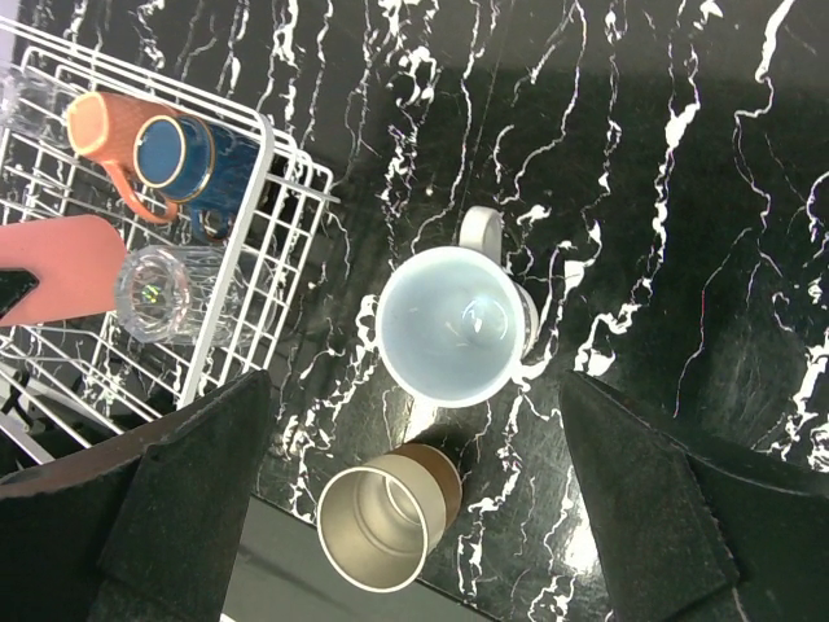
[request] What's the forward offset of the salmon mug @ x=105, y=122 from the fingertips along the tool axis in centimetres? Format: JSON
[reply] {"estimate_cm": 25.3}
[request] How far apart are the jaw tips and the beige cup @ x=386, y=511 in centimetres? Format: JSON
[reply] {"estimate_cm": 26.5}
[request] how much distance between gripper fingers and the dark blue cup @ x=191, y=158
Answer in centimetres. Format: JSON
[reply] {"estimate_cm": 27.6}
[request] gripper to the salmon mug @ x=105, y=122: go left or go right? Format: JSON
[reply] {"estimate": "left"}
